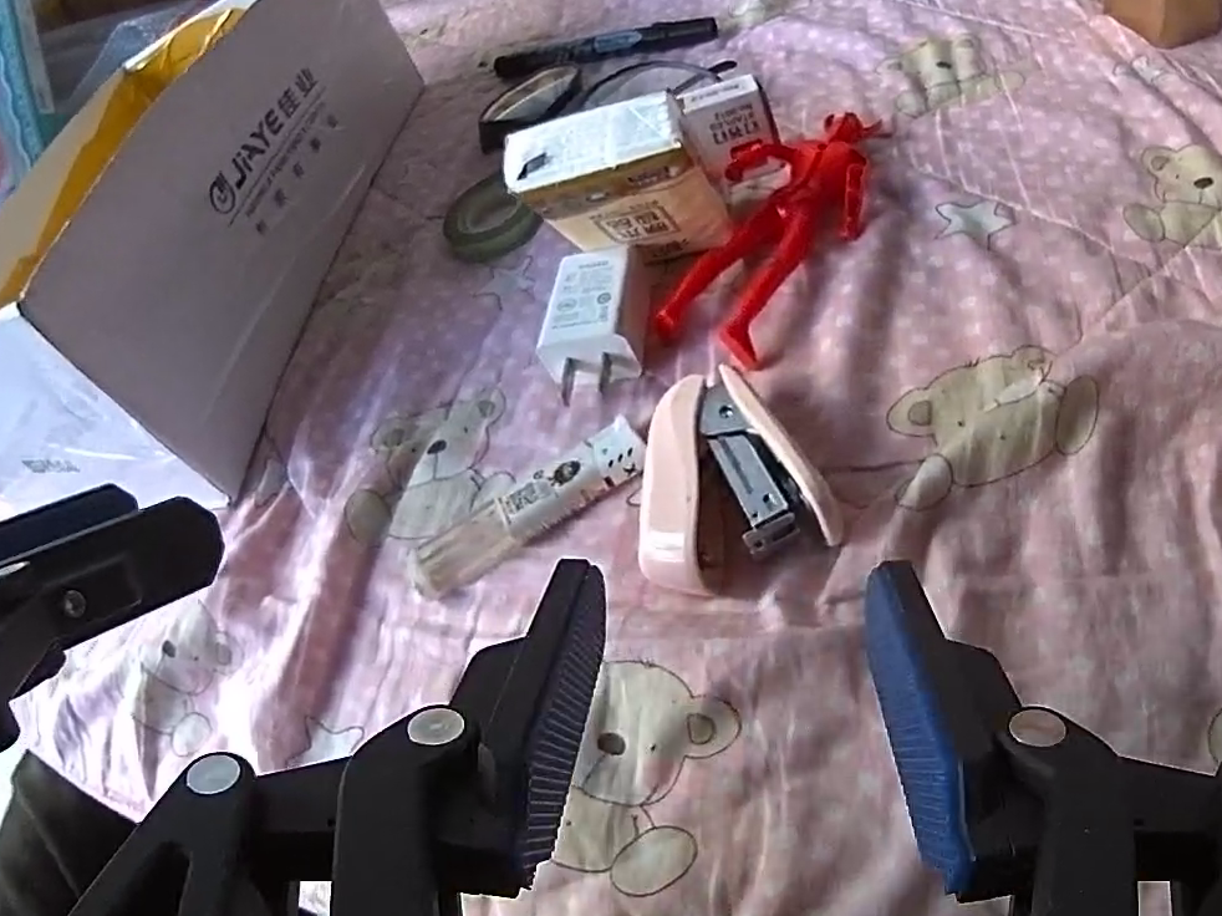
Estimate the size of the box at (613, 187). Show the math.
Physical size ≈ 5.2 cm
Endpoints: (531, 208), (699, 166)
Apparent size = √((699 − 531)² + (208 − 166)²) = 173 px
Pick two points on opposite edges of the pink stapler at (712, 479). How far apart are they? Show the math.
Physical size ≈ 4.2 cm
Endpoints: (641, 507), (796, 447)
Apparent size = √((796 − 641)² + (507 − 447)²) = 166 px
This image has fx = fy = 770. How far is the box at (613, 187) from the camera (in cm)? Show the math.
Depth = focal length × physical size ÷ apparent size = 770 × 5.2 ÷ 173 = 23.1 cm
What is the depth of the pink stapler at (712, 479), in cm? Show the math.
Depth = focal length × physical size ÷ apparent size = 770 × 4.2 ÷ 166 = 19.5 cm
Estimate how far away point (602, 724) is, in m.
0.173
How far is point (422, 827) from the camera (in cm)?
6.0
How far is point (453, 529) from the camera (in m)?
0.222
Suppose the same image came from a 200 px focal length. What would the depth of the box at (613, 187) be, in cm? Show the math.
Depth = focal length × physical size ÷ apparent size = 200 × 5.2 ÷ 173 = 6.0 cm
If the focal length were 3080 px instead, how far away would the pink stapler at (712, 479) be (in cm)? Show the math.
Depth = focal length × physical size ÷ apparent size = 3080 × 4.2 ÷ 166 = 77.9 cm
